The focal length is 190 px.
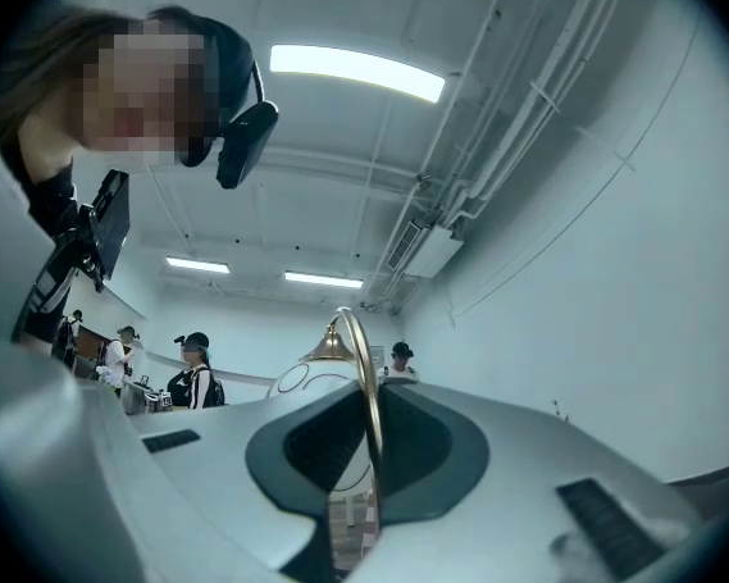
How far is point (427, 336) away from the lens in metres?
3.210

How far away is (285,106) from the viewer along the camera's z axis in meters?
1.410

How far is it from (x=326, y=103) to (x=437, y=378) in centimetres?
383.8

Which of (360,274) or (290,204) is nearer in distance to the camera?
(290,204)

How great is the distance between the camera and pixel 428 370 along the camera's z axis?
10.037 ft

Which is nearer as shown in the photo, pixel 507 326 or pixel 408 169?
pixel 507 326

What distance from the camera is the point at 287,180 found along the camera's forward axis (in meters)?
1.948

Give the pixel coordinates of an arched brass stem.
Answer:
[369, 383]

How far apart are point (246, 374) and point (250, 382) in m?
0.154

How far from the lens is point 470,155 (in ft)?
5.029

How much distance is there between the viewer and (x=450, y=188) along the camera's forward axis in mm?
1914

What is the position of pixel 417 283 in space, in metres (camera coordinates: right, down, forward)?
(0.998, -0.141, 3.583)

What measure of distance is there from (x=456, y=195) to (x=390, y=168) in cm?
80.8

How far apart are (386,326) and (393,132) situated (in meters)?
3.553

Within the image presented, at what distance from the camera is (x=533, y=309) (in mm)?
1414

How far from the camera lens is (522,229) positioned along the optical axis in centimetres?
154.0

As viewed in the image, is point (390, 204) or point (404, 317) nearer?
point (390, 204)

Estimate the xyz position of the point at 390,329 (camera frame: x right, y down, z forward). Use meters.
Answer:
(0.561, 0.852, 4.203)
